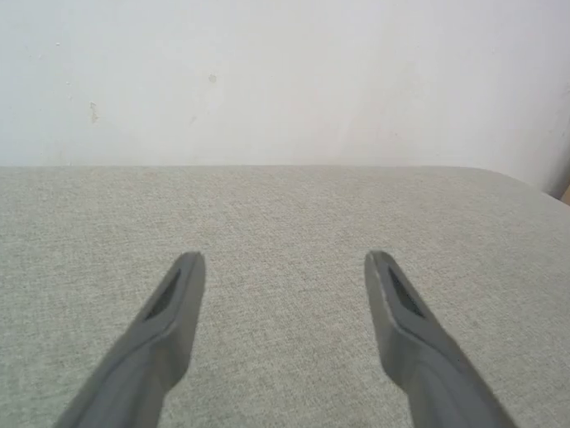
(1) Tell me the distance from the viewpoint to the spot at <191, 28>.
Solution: Its depth is about 17.2 in.
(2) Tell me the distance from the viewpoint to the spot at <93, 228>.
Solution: Its depth is about 9.0 in.
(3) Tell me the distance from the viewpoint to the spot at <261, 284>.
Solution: Its depth is about 8.3 in.
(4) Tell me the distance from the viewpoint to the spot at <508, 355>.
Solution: Its depth is about 8.0 in.
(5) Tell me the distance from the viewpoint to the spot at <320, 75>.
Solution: Its depth is about 20.9 in.
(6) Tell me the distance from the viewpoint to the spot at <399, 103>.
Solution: Its depth is about 24.2 in.
